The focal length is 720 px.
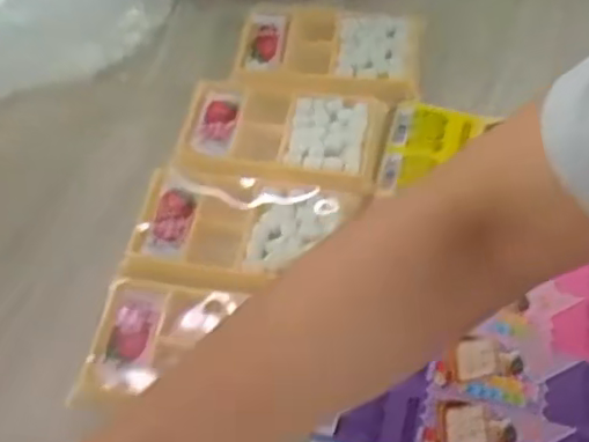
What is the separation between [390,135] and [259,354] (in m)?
0.247

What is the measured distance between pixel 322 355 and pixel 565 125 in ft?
0.427

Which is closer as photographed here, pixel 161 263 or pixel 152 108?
pixel 161 263

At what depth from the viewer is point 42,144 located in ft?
1.683

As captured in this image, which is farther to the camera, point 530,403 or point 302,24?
point 302,24

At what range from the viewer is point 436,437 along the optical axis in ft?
1.226

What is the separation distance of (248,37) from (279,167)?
0.120 m

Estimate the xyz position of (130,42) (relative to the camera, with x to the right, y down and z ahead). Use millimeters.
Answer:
(-121, -132, 533)

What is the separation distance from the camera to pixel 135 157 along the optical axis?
0.518 metres

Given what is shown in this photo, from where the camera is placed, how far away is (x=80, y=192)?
1.677 ft

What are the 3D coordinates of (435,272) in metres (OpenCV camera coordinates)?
(0.057, 0.021, 0.292)

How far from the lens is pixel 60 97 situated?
0.512 m

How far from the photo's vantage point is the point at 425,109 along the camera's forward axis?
1.609 ft

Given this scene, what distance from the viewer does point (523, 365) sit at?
39.6 cm

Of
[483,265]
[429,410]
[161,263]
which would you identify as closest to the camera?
[483,265]

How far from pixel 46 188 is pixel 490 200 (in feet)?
1.111

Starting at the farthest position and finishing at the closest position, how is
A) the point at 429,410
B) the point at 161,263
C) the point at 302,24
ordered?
1. the point at 302,24
2. the point at 161,263
3. the point at 429,410

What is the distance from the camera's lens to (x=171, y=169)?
0.455 m

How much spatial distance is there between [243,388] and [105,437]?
0.191ft

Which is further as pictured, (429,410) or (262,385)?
(429,410)

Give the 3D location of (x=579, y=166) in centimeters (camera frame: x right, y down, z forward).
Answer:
(9.9, -1.9, 25.2)

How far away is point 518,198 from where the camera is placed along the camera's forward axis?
0.932 ft

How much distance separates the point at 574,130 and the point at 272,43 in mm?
316
